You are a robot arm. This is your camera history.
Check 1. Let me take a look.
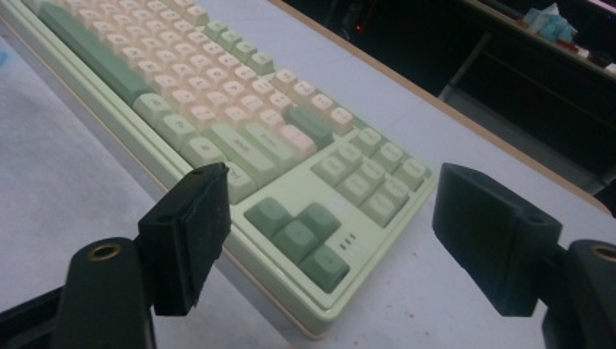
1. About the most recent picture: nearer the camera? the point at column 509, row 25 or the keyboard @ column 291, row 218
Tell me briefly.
That's the keyboard @ column 291, row 218.
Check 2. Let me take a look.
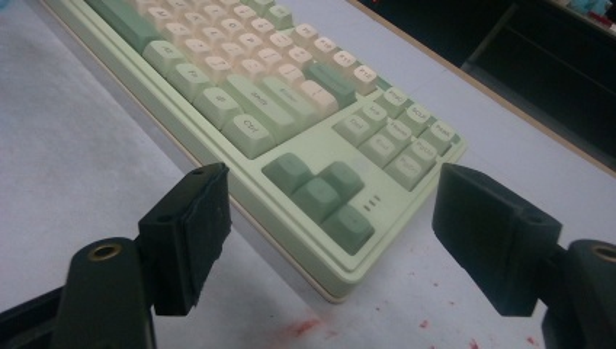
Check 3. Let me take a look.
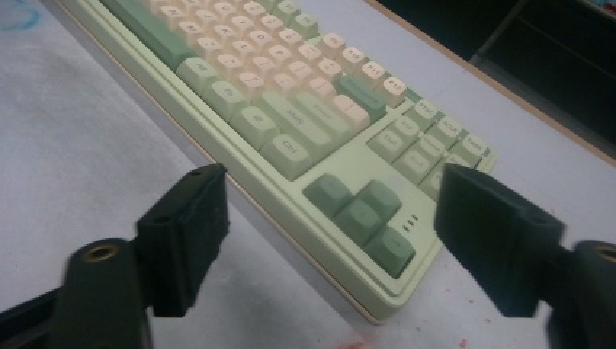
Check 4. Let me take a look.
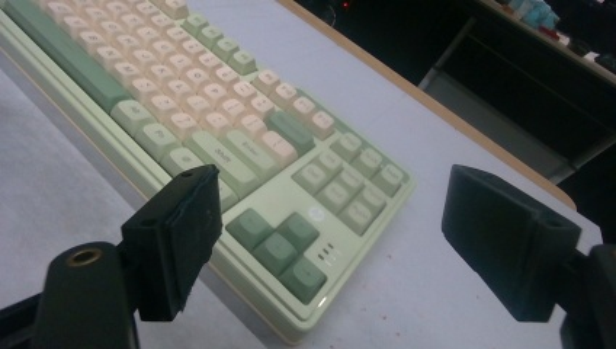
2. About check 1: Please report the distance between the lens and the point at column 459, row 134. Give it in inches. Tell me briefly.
Close to 15.1in.
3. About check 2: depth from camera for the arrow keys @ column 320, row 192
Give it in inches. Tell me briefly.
I'd estimate 5.6in.
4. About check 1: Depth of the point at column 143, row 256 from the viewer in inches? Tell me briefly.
2.7in.
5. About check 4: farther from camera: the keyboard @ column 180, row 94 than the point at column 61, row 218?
Yes.
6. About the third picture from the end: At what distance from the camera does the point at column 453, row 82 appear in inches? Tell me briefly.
Estimated at 14.9in.
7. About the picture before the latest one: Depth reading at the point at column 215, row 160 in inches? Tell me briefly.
6.6in.
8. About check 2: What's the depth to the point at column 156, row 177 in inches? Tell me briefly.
6.0in, roughly.
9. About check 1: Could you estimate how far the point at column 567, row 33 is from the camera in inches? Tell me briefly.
Its depth is about 39.8in.
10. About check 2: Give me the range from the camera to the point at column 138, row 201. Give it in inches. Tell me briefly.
Roughly 5.6in.
